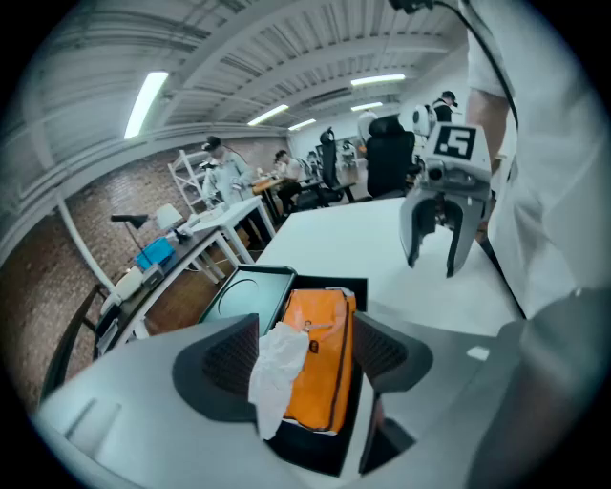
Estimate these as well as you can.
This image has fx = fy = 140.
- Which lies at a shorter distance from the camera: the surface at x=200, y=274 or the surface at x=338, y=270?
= surface at x=338, y=270
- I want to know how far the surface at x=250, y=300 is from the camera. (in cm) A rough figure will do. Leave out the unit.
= 22
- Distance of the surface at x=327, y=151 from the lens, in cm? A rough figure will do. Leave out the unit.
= 141
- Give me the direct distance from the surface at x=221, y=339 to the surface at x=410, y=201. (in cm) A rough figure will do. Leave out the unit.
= 23
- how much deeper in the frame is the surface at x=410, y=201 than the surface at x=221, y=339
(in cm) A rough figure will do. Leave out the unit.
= 11
